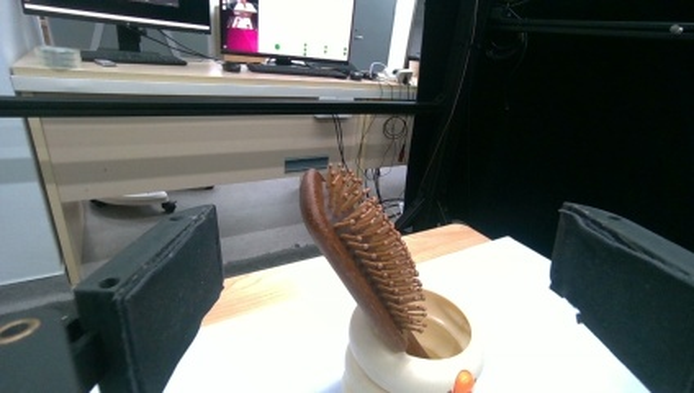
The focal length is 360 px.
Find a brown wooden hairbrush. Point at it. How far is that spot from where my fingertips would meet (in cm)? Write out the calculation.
Where the fingertips would meet: pixel (378, 220), depth ≈ 11.4 cm
Brown wooden hairbrush: pixel (357, 239), depth ≈ 19.2 cm
Forward = object depth - fingertip depth = 19.2 - 11.4 = 7.8 cm
Right of the fingertips ≈ -0.4 cm
Down from the fingertips ≈ 1.6 cm
Straight-line distance = sqrt(forward^2 + right^2 + down^2) = sqrt(7.8^2 + (-0.4)^2 + 1.6^2) = 8.0 cm
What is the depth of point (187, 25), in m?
1.449
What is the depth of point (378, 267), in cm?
19.7
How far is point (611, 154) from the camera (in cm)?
112.7
